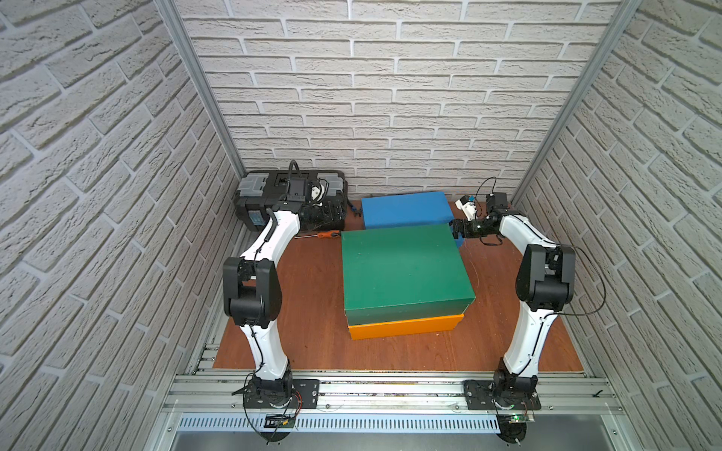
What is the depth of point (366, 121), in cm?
97.8
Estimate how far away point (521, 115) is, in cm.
95.9
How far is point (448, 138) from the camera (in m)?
1.031
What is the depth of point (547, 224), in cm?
104.3
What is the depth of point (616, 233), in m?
0.744
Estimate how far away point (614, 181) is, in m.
0.751
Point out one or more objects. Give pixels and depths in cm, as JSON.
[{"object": "orange shoebox", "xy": [428, 324], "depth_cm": 78.2}, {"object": "aluminium base rail", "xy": [376, 392], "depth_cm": 77.0}]
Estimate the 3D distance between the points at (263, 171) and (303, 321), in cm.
63.1
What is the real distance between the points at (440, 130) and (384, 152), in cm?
22.4
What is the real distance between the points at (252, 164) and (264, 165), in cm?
4.8
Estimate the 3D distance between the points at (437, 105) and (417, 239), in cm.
47.6
